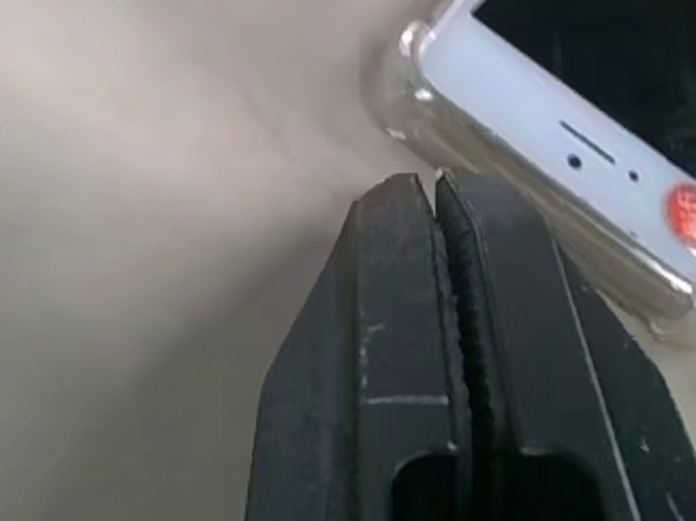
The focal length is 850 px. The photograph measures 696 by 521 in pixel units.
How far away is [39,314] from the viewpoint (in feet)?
0.299

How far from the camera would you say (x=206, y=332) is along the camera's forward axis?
0.094 meters

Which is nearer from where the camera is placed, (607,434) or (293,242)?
(607,434)

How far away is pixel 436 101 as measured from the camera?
0.111m

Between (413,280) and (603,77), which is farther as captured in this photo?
(603,77)

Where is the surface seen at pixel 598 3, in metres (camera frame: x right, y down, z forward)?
(0.039, -0.040, 0.127)

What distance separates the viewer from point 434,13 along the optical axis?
12.0 centimetres

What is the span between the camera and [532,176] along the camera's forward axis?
0.111 metres

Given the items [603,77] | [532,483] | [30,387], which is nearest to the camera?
[532,483]

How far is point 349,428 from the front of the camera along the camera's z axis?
0.201ft

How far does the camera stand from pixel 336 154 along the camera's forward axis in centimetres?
11.1

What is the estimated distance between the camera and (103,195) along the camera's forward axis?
0.099 m

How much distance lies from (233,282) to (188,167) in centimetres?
1.6

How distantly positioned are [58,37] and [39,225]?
0.027 m

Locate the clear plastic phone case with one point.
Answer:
(410, 95)

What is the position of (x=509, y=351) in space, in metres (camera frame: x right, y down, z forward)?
(0.012, 0.007, 0.064)

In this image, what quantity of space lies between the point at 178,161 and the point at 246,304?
0.067 feet
